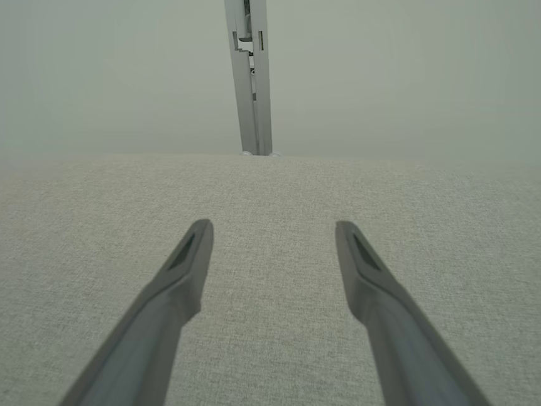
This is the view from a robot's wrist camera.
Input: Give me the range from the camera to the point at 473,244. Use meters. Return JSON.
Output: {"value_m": 0.266}
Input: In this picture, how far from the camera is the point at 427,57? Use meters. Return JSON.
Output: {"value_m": 0.591}
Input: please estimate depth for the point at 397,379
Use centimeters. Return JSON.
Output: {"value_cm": 6.4}
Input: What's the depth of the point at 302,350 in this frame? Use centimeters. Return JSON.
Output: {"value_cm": 19.3}
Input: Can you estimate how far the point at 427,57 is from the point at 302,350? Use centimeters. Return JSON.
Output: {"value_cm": 60.9}
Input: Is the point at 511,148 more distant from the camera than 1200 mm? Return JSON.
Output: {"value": false}
